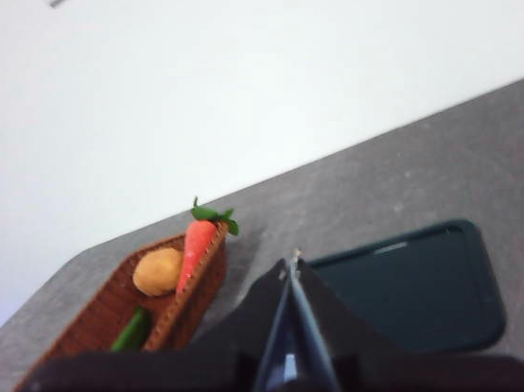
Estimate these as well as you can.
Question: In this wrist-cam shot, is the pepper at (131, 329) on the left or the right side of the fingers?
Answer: left

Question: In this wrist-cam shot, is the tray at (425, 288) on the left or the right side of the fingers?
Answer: right

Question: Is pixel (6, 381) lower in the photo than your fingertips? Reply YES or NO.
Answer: YES

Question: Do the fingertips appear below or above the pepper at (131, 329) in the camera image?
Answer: above

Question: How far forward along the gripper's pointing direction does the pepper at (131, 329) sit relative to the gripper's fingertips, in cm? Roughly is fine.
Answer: approx. 31 cm

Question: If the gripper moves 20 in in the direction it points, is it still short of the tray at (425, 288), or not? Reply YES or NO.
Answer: NO

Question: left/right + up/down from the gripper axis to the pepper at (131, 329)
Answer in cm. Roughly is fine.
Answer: 19 cm to the left and 27 cm down

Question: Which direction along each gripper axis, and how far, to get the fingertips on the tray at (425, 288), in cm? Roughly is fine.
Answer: 12 cm to the right, 16 cm down and 23 cm forward

